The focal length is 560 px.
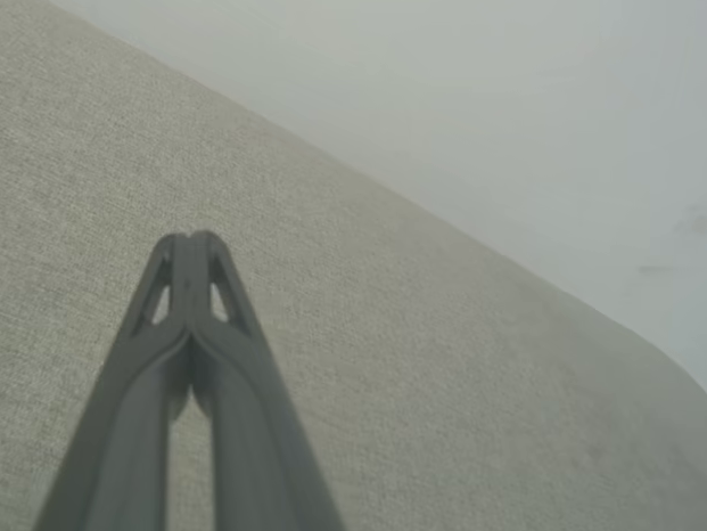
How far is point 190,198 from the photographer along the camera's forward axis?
296 millimetres

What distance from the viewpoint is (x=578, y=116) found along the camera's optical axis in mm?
732

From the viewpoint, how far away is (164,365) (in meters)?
0.073

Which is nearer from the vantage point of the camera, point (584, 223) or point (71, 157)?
point (71, 157)

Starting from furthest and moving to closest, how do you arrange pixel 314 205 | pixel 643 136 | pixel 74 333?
pixel 643 136, pixel 314 205, pixel 74 333

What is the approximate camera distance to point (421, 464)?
0.283 metres

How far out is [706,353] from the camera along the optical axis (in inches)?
42.03

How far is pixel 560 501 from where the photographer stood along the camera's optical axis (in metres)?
0.342

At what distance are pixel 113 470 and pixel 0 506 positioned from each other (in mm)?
129

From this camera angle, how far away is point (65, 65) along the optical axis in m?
0.312

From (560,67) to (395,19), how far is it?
0.658ft

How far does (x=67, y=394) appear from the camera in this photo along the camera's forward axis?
18.2 cm

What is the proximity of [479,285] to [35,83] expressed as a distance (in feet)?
1.137

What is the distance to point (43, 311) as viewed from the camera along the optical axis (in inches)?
7.61

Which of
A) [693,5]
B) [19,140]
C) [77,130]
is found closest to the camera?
[19,140]

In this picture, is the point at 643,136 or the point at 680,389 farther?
the point at 643,136

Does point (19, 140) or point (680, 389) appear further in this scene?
point (680, 389)

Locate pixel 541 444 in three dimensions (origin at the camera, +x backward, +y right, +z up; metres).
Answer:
(-0.365, 0.103, -0.101)

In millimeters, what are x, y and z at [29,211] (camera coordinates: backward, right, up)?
(-216, -137, 22)

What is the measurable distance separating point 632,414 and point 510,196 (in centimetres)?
37.3

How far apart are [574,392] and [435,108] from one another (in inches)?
14.79

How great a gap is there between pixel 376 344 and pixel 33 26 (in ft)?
0.966

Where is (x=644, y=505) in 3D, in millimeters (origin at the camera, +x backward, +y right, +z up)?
(-402, 172, -144)
